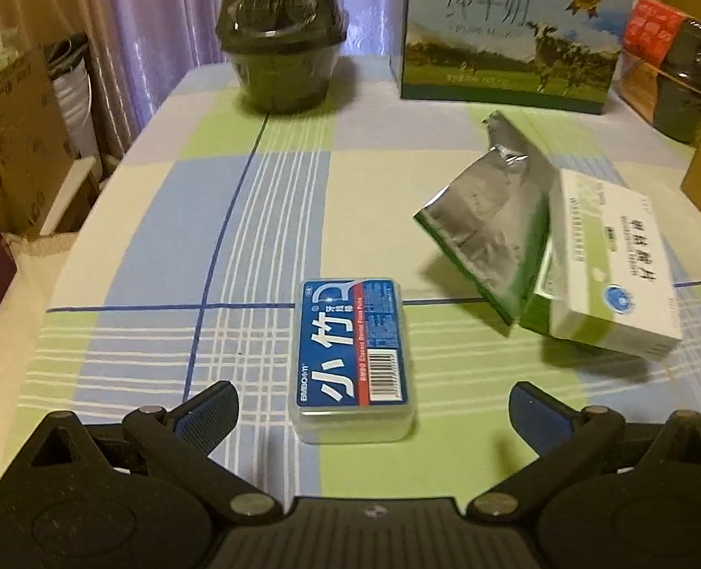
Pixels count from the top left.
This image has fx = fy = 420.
Query: What distance is the spot at [70, 393] from the camera at? Reply in plain English.
Result: The spot at [70, 393] sits 7.9in from the camera.
Query: I need to know which is nearer the camera, the spot at [36, 406] or the spot at [166, 71]. Reply in plain English.
Result: Looking at the spot at [36, 406] and the spot at [166, 71], the camera sits closer to the spot at [36, 406].
Query: Which is nearest the camera out of the spot at [262, 316] and the spot at [625, 278]? Reply in plain English.
Result: Looking at the spot at [262, 316] and the spot at [625, 278], the camera sits closer to the spot at [625, 278].
Query: camera to the spot at [150, 434] distance pls
Reply in plain English.
Result: Seen from the camera, the spot at [150, 434] lies at a depth of 3.2in.
Query: Estimate how far from the lens the spot at [159, 224] is. Reply in plain English.
Result: The photo places the spot at [159, 224] at a depth of 11.6in.
Query: How far from the spot at [262, 316] is the spot at [166, 71]? Reply in plain English.
Result: The Euclidean distance from the spot at [166, 71] to the spot at [262, 316] measures 52.5in.
